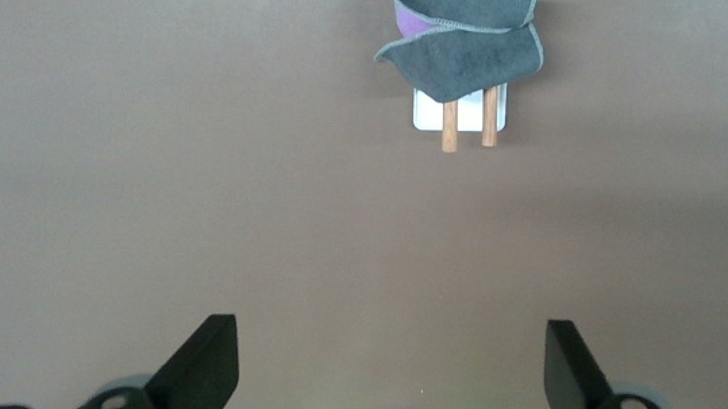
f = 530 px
[request] In gripper coordinates, how is the towel at (x=465, y=37) offset from the fingertips? Use inches. Just the number. Count right and up and forward as positive.
[reply] (1.8, 5.3, 12.6)
